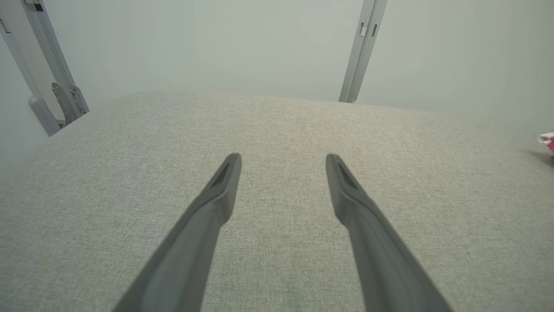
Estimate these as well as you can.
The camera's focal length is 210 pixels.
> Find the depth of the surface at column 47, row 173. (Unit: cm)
It's about 23.2 cm away.
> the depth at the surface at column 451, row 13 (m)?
The surface at column 451, row 13 sits about 0.628 m away.
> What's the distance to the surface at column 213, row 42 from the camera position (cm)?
Looks like 67.2 cm.
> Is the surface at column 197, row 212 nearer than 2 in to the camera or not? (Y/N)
N
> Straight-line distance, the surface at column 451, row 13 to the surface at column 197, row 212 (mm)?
It comes to 911 mm.
